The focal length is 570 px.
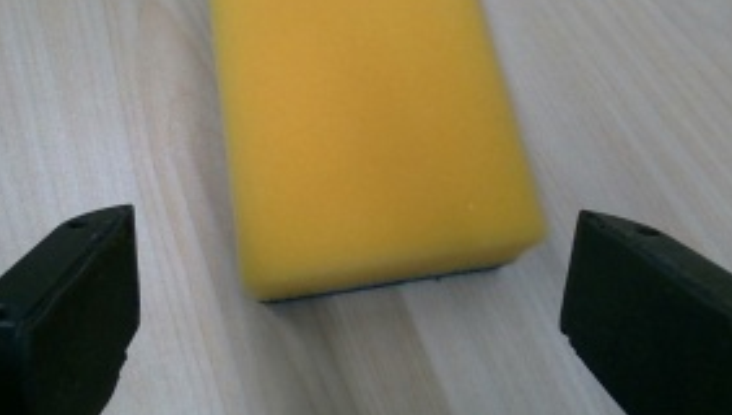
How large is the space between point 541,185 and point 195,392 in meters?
0.112

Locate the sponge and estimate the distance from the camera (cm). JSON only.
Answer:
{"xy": [364, 79], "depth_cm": 13.7}

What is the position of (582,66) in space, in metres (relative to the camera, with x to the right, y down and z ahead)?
(0.065, -0.043, 0.180)

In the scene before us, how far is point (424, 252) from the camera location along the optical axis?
12.8 cm

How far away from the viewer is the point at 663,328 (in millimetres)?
77

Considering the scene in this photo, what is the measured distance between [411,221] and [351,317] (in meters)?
0.040

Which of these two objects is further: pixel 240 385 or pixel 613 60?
pixel 613 60

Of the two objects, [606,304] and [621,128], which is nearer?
[606,304]

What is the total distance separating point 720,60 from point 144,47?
178 millimetres

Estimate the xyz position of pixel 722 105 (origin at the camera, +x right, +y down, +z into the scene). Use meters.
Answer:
(0.104, -0.030, 0.179)

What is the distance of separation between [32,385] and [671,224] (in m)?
0.165

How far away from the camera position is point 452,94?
0.138 m

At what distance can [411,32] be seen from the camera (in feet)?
0.464

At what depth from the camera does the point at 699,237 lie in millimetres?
167

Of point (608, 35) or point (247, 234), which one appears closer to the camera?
point (247, 234)

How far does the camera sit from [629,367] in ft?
0.268

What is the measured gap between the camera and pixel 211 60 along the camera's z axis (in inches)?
6.86

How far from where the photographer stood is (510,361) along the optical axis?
0.507 ft
